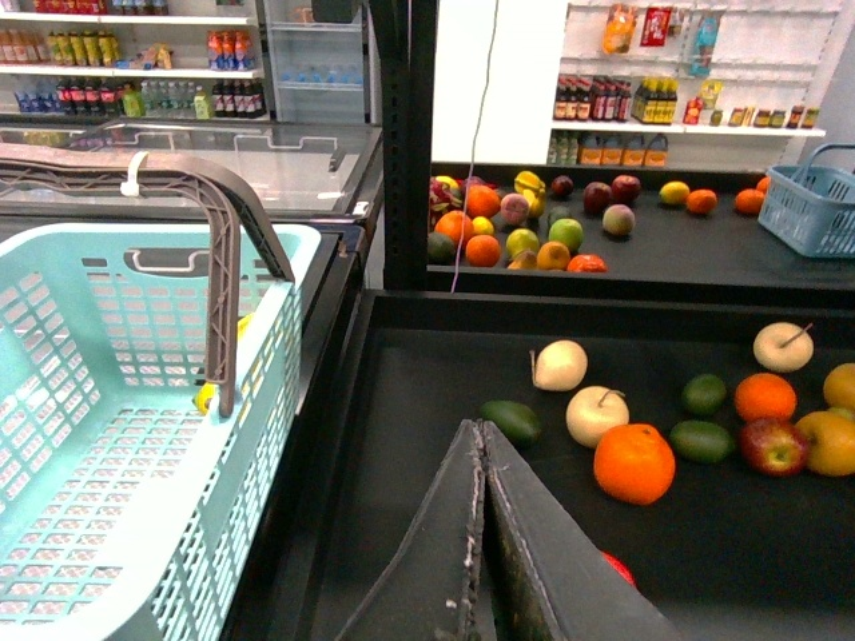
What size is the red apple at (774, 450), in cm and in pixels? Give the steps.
Real span: about 7.4 cm
Endpoints: (774, 418), (774, 476)
Span in the image = 476 - 418 = 58 px
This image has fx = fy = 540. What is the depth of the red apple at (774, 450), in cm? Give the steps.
Distance from the camera = focal length * real span / span in the image = 540 * 7.4 / 58 = 68.9 cm
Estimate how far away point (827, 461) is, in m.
0.69
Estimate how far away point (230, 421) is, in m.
0.28
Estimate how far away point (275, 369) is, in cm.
43.1
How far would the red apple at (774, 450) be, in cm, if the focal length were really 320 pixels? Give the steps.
Distance from the camera = focal length * real span / span in the image = 320 * 7.4 / 58 = 40.8 cm
